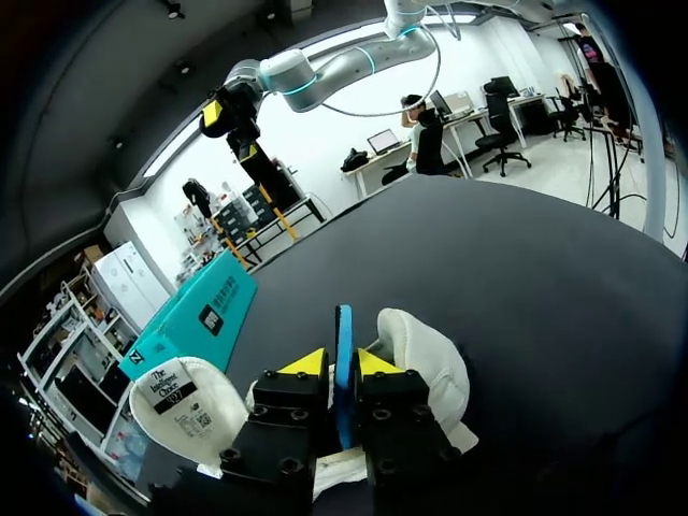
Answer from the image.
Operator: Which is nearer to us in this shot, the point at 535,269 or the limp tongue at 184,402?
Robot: the limp tongue at 184,402
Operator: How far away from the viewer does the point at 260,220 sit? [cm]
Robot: 271.5 centimetres
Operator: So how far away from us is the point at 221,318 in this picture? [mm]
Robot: 453 millimetres
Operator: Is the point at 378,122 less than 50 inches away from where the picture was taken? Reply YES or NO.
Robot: NO
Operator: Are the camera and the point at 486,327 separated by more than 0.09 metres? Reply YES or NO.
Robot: YES
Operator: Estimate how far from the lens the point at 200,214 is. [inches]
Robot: 115.1 inches
